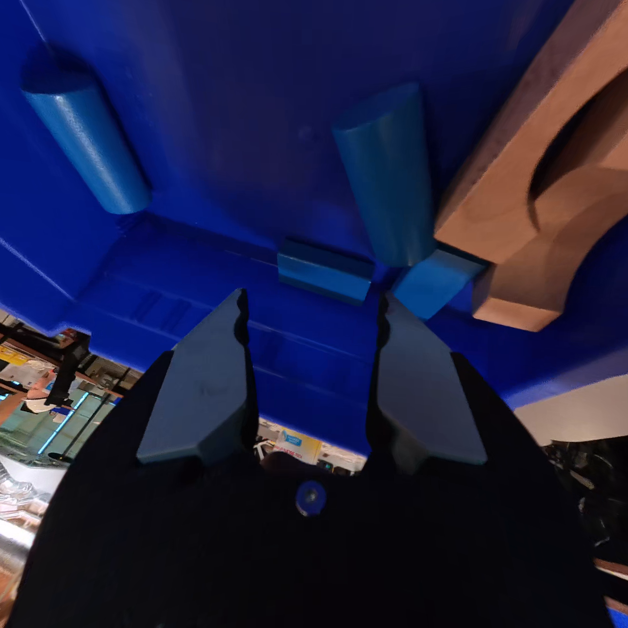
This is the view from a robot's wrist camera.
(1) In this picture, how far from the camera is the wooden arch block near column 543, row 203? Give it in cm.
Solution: 9.8 cm.
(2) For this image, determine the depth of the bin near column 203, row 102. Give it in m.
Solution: 0.122 m.
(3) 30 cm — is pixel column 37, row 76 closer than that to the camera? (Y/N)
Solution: Y.
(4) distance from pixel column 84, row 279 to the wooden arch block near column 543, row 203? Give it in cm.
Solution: 25.6 cm.
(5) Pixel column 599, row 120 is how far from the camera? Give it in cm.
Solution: 7.5 cm.
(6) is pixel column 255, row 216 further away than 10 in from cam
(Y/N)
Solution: N.
